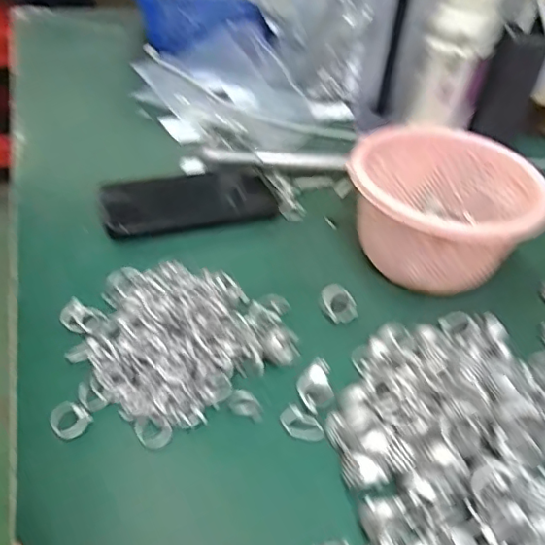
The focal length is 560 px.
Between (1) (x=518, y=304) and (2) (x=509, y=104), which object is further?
(2) (x=509, y=104)

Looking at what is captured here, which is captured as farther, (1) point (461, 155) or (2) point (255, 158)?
(2) point (255, 158)

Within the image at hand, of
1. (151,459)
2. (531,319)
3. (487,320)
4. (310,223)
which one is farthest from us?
(310,223)

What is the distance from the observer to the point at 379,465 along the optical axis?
30.9 cm

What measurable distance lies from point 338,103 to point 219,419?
496 millimetres

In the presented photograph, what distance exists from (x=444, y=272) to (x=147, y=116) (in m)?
0.393

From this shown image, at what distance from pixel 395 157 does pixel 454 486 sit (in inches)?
11.69

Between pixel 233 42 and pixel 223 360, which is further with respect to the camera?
pixel 233 42

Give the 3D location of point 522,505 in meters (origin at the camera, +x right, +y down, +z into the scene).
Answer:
(0.133, 0.125, 0.294)

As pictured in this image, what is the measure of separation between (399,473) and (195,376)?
0.451 ft

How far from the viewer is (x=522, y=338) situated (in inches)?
18.30

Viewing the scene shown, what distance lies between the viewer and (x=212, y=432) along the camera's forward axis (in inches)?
13.47

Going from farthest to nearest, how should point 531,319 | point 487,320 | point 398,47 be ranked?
point 398,47 > point 531,319 > point 487,320

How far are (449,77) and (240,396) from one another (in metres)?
0.432

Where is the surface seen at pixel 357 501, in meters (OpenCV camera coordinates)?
(0.047, 0.127, 0.302)

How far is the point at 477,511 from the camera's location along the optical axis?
299 millimetres

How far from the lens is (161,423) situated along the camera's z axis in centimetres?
33.7

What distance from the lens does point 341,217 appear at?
1.768 ft

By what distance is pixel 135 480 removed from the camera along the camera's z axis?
1.056ft

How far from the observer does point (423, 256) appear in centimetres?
44.1

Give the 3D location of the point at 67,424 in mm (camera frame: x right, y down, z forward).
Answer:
(-125, 93, 332)

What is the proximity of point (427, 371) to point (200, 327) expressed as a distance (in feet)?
0.486

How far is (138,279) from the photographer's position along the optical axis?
0.419 meters
